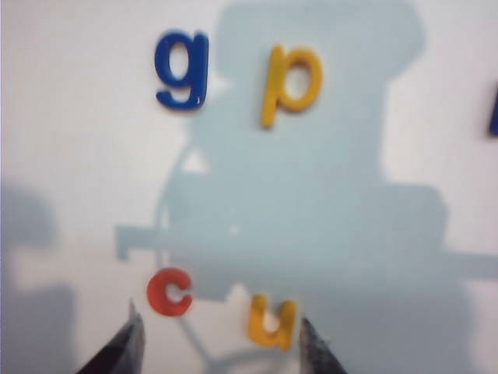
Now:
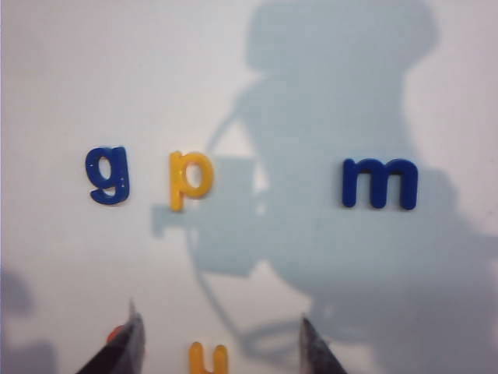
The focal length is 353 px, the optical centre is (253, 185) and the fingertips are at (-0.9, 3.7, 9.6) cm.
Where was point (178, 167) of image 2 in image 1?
[279, 65]
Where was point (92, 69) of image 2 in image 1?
out of view
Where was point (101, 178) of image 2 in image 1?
[171, 75]
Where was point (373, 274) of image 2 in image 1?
out of view
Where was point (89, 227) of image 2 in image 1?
[145, 140]
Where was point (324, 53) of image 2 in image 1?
out of view
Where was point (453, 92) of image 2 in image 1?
out of view
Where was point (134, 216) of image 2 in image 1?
[207, 131]
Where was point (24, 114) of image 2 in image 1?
out of view
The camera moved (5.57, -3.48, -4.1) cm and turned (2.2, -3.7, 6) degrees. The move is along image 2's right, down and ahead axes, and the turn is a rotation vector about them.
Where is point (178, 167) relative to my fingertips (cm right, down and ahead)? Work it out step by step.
Same point in image 1: (279, 65)
Lens distortion: small
Without the rotation = (279, 65) rotated by (-2.2, 3.7, -6) degrees = (290, 76)
Disparity in x = 290 - 178 = 112 px
Pixels from centre = 290 - 253 = 37 px
Depth = (focal length × move right - pixels from centre × move ahead) / disparity = (353 × 5.57 - 37 × (-4.1)) / 112 = (1966.21 - (-151.7)) / 112 = 2117.91 / 112 = 18.9 cm
Right of the camera = (x - centre x) × depth / focal length = (178 - 253) × 18.9 / 353 = -4.0 cm
Down from the camera = (y - centre y) × depth / focal length = (167 - 185) × 18.9 / 353 = -1.0 cm
From the fingertips = (right, down, depth) - fingertips = (-4.0, -1.0, 18.9) - (-0.9, 3.7, 9.6) = (-3.1, -4.7, 9.3) cm
Is that point where the fingertips would close? no
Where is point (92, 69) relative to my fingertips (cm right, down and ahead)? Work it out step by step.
Same point in image 1: out of view, so can't triangulate
Depth by eye ≈ 19.2 cm
Right of the camera = (x - centre x) × depth / focal length = (92 - 253) × 19.2 / 353 = -8.8 cm
Down from the camera = (y - centre y) × depth / focal length = (69 - 185) × 19.2 / 353 = -6.3 cm
From the fingertips = (right, down, depth) - fingertips = (-8.8, -6.3, 19.2) - (-0.9, 3.7, 9.6) = (-7.9, -10.0, 9.6) cm
Is that point where the fingertips would close? no
